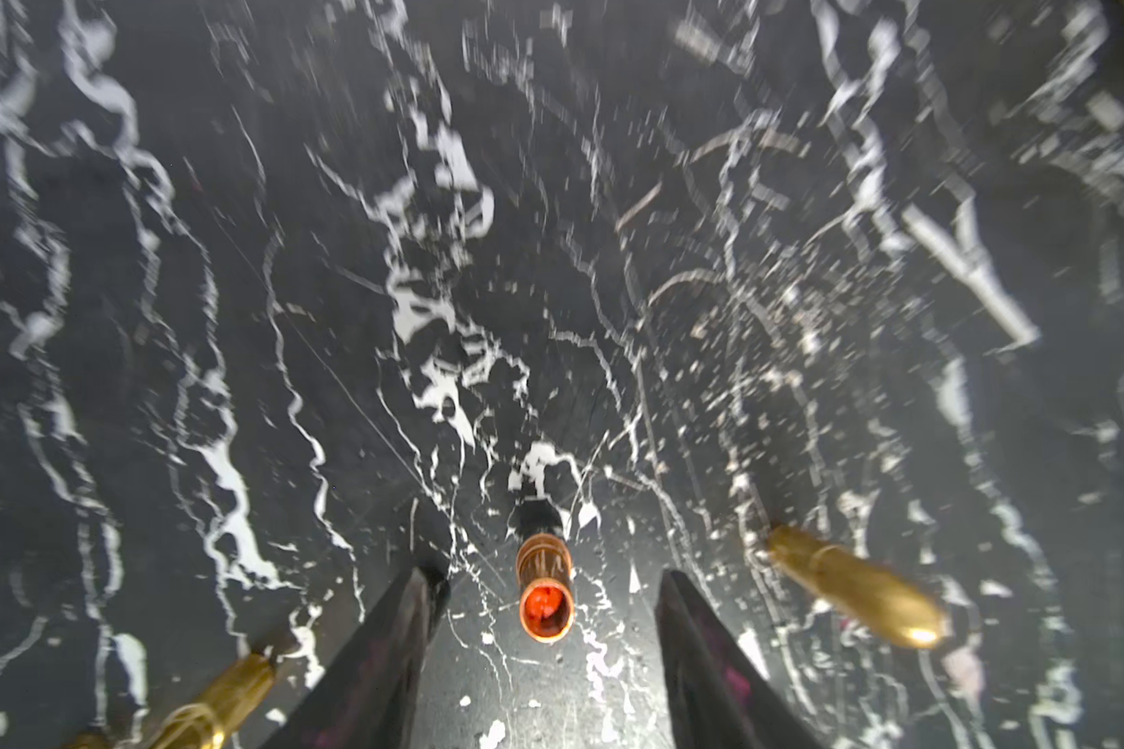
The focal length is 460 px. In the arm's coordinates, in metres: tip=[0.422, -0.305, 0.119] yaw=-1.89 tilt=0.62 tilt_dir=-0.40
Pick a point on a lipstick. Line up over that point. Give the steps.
Lipstick: at (544, 594)
Where the gripper would land: (535, 502)
Gap right in the image ≈ 0.001 m
Gap up in the image ≈ -0.013 m
Image right, in the arm's axes = (cos(yaw), sin(yaw)) = (cos(-1.89), sin(-1.89)) = (-0.314, -0.949)
Image up, in the arm's axes = (-sin(yaw), cos(yaw)) = (0.949, -0.314)
Move = gap right · image right + gap up · image up = 0.001 · (-0.314, -0.949) + (-0.013) · (0.949, -0.314) = (-0.013, 0.003) m
Target = tip + move = (0.422, -0.305) + (-0.013, 0.003) = (0.409, -0.302) m
Length of the move = √((-0.013)² + 0.003²) = 0.013 m
Lined up before moving (within 0.02 m)? 0.013 < 0.02, so yes
